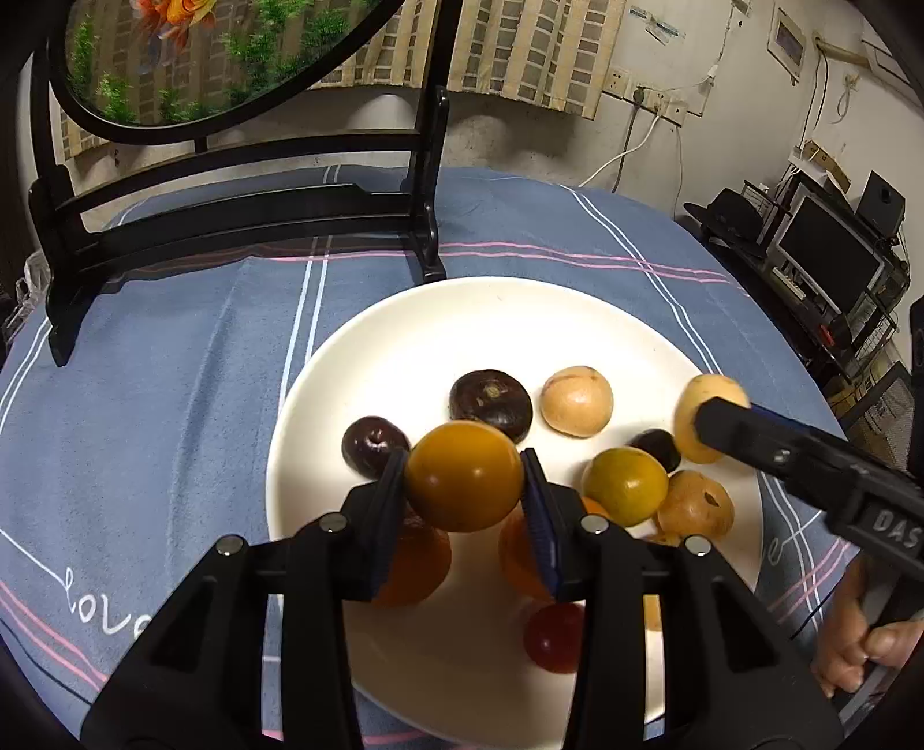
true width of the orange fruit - 35mm.
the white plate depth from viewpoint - 210mm.
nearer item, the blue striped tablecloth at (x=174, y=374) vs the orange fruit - The orange fruit.
